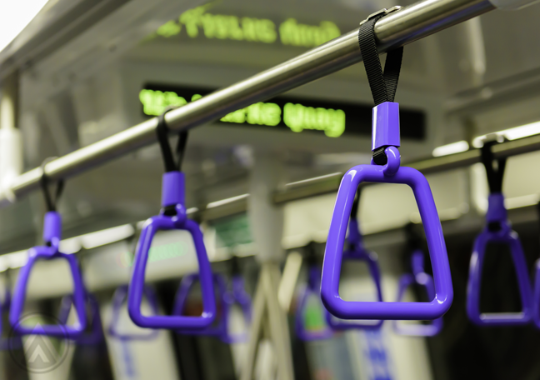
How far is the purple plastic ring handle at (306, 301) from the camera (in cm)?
442.0
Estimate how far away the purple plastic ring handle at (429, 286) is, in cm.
391.7
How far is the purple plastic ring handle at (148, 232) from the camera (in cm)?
217.0
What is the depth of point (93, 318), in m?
5.342
